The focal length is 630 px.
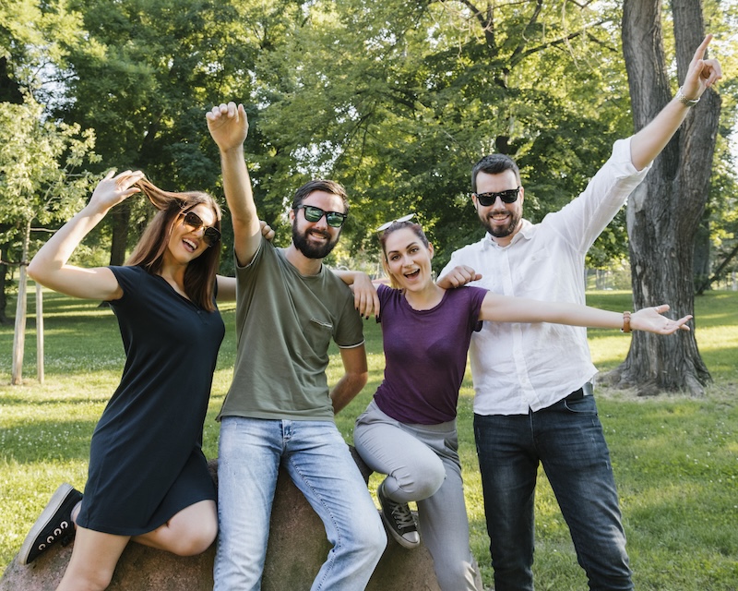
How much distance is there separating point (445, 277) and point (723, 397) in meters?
8.32

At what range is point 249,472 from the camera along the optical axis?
318 centimetres

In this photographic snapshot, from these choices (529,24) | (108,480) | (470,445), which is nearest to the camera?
(108,480)

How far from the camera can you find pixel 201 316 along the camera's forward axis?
338cm

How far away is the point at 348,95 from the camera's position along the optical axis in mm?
17094

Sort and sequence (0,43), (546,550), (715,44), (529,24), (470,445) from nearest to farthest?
(546,550)
(470,445)
(715,44)
(529,24)
(0,43)

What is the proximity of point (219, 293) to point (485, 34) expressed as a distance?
1612 centimetres

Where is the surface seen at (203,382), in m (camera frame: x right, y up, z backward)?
(-0.85, -0.45, -3.21)

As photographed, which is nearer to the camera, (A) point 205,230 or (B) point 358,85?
(A) point 205,230

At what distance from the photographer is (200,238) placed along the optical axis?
3500 mm

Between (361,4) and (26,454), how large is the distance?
1359 cm

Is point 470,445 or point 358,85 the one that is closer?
point 470,445

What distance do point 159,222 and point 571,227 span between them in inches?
93.6

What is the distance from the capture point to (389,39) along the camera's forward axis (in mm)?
17078

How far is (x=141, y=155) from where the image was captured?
2719 centimetres

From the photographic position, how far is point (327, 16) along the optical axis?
87.4 ft

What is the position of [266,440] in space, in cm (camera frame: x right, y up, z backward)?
(-54, -76, -329)

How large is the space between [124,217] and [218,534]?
2558 centimetres

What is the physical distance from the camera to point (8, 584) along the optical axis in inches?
125

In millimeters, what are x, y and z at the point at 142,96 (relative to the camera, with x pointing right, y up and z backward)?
(-8558, 7513, -23703)

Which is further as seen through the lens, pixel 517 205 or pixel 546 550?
pixel 546 550

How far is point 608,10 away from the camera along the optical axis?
1518 cm

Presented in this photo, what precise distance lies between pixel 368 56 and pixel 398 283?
14.7m
